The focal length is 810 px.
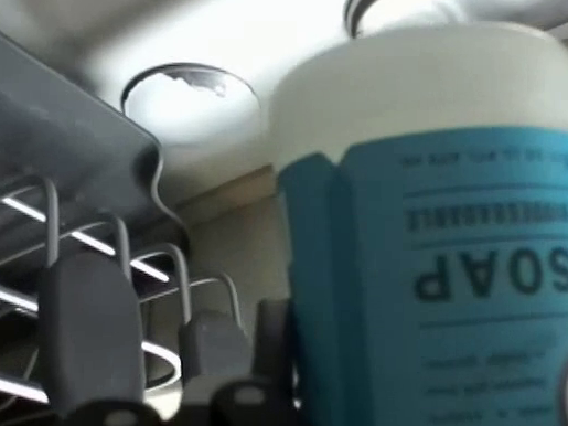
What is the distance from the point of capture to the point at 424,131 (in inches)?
5.47

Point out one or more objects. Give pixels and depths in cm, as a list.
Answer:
- bottle [454, 236]: 13.4 cm

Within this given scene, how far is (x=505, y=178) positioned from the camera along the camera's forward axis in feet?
0.449

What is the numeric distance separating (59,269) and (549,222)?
6.04 inches

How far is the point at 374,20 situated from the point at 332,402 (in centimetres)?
16.7

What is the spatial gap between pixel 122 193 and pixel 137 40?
0.223ft

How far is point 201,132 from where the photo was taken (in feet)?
1.081

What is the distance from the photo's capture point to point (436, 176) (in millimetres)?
137

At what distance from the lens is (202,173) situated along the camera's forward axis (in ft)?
1.169

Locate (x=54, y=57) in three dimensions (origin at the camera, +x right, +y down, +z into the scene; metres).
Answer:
(-0.081, -0.054, 0.290)

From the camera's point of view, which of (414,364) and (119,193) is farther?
(119,193)

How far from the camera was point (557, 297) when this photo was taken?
0.135 meters

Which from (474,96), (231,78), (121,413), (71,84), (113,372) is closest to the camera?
(121,413)

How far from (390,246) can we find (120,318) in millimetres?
138

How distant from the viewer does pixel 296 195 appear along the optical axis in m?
0.152

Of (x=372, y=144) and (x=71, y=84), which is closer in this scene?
(x=372, y=144)

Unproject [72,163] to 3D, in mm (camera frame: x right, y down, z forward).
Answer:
(-80, -18, 306)

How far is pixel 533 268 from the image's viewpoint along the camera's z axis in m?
0.134
